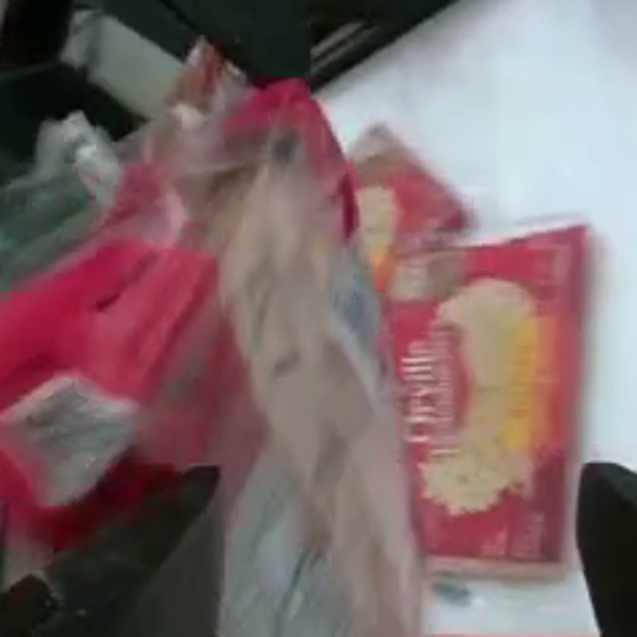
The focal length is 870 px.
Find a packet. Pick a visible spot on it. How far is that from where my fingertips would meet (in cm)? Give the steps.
Where the fingertips would meet: pixel (398, 499), depth ≈ 10.9 cm
Packet: pixel (485, 309), depth ≈ 41.6 cm
Forward = object depth - fingertip depth = 41.6 - 10.9 = 30.7 cm
Right of the fingertips ≈ 7.2 cm
Down from the fingertips ≈ -3.9 cm
Straight-line distance = sqrt(forward^2 + right^2 + down^2) = sqrt(30.7^2 + 7.2^2 + (-3.9)^2) = 31.8 cm
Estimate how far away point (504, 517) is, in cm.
37.1
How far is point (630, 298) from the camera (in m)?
0.383
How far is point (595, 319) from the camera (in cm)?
39.0
